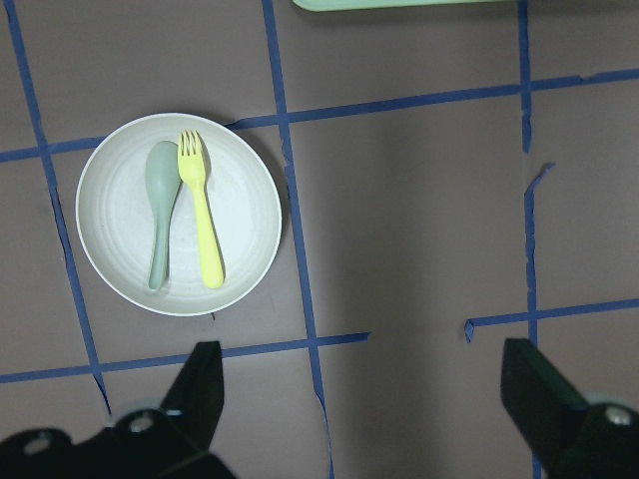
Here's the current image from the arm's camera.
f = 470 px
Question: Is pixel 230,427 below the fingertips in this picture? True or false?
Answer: True.

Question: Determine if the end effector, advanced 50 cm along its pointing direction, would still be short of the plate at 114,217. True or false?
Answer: False

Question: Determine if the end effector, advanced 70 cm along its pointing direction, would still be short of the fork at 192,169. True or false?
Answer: False

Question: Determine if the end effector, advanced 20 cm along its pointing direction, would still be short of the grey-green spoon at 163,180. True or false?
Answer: True

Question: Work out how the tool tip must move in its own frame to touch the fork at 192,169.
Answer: The fingertips will meet the fork at 192,169 after a gripper-frame move of 15.0 cm to the left, 4.3 cm up and 30.6 cm forward.

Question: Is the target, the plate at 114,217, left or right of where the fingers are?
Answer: In the photo, the plate at 114,217 is found to the left of the gripper.

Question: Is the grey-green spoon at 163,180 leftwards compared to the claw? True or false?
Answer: True

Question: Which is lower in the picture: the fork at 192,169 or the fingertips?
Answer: In the picture, the fingertips appear lower than the fork at 192,169.

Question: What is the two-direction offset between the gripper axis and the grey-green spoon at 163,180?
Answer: To center the grey-green spoon at 163,180 on the tool axis, the gripper moves 18.0 cm to the left and 3.3 cm up.

